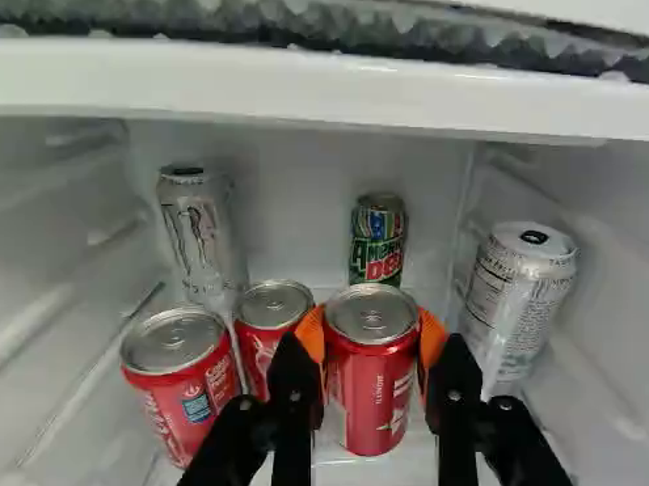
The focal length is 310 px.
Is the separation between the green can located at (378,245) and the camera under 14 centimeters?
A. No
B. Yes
A
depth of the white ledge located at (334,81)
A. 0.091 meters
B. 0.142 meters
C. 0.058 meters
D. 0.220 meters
A
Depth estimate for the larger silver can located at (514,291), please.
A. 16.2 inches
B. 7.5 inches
B
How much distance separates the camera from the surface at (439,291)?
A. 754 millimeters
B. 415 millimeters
B
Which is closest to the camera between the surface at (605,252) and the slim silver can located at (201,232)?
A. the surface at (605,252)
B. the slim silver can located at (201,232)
A
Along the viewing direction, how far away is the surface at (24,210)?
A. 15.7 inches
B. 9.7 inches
B
